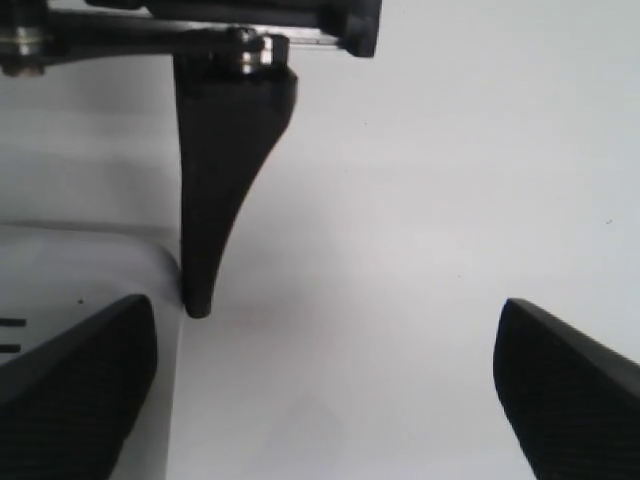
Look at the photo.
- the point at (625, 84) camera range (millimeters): 280
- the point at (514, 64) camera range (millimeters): 259
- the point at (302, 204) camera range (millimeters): 192
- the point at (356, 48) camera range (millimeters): 119
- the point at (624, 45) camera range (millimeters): 294
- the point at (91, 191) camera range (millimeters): 170
